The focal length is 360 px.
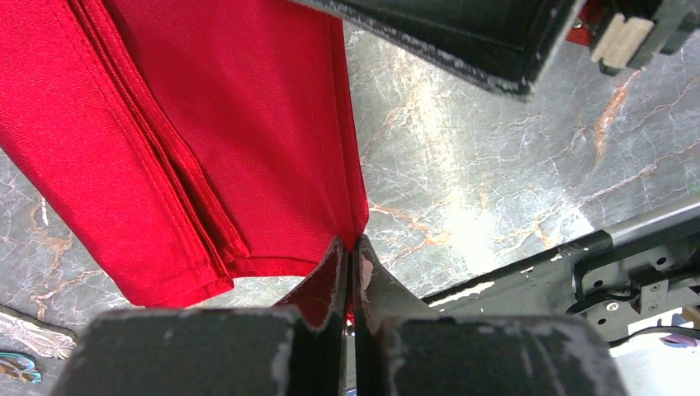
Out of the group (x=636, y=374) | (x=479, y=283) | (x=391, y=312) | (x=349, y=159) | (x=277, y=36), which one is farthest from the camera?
(x=636, y=374)

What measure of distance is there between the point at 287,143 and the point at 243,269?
0.080 meters

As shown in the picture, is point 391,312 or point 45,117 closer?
point 391,312

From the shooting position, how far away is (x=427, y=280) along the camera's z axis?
227 millimetres

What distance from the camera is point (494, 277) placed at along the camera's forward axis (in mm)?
231

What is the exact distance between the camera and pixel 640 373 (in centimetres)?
29.8

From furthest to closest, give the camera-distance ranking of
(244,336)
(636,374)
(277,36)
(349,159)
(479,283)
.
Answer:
(636,374) > (479,283) > (349,159) > (277,36) > (244,336)

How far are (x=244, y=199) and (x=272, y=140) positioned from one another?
0.119ft

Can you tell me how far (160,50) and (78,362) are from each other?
0.501ft

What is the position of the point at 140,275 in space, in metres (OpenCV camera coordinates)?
(-0.118, 0.042, 0.195)

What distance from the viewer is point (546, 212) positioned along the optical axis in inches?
8.22

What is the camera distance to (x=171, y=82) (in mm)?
156

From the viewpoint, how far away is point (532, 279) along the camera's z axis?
234 mm

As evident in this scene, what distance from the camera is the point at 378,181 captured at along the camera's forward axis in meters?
0.188

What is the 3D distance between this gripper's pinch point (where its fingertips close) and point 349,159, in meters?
0.048

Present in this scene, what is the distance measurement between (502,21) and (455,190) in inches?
4.99

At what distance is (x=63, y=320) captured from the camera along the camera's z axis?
8.51 inches

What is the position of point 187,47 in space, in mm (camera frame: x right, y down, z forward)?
(-71, -64, 149)

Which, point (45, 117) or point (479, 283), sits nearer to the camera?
point (45, 117)

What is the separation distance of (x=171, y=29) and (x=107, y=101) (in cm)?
4.3

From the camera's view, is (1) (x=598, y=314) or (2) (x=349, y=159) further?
(1) (x=598, y=314)

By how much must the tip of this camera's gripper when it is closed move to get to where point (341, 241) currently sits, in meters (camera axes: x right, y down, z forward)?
(-0.004, -0.002, -0.012)

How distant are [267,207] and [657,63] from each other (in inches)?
8.06

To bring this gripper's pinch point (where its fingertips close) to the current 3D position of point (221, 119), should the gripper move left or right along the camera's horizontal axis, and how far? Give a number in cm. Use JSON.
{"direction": "left", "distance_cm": 6.0}

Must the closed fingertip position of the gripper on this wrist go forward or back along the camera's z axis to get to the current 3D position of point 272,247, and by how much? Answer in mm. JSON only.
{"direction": "forward", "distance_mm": 48}

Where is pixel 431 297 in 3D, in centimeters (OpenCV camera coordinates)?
(5.0, 6.5, 23.5)

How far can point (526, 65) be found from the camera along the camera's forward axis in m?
0.069
